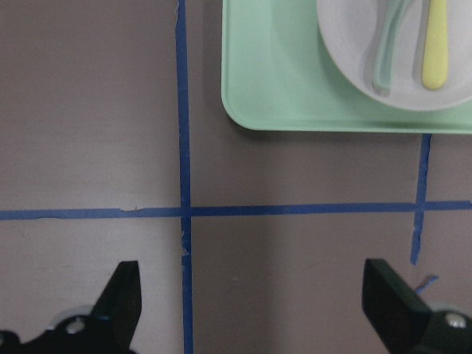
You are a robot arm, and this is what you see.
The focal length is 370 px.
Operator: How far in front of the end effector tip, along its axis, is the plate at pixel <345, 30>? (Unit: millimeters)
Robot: 217
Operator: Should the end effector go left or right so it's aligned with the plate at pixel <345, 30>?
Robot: right
